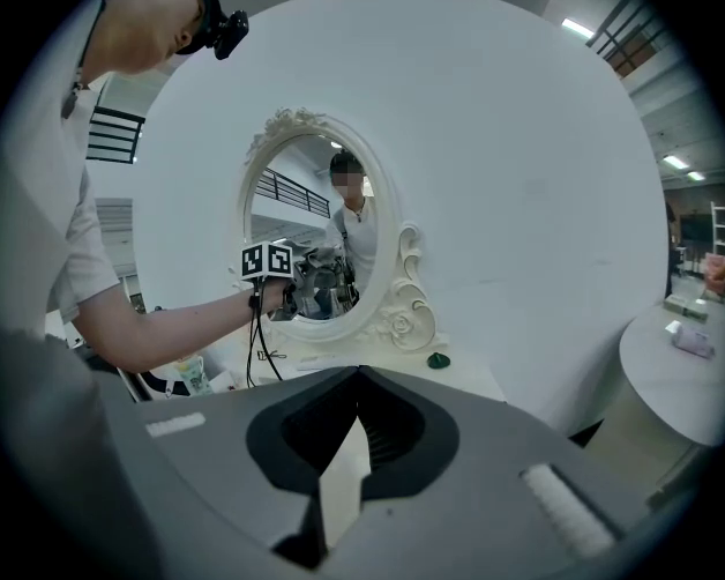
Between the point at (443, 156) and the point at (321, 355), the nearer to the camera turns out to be the point at (443, 156).
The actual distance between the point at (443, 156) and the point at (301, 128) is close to 39.4 cm.
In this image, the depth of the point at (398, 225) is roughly 37.8 cm.
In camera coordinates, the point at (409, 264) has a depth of 40.0 cm.
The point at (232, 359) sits 54.6 cm from the camera.
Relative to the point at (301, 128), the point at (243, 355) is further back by 19.8 cm.
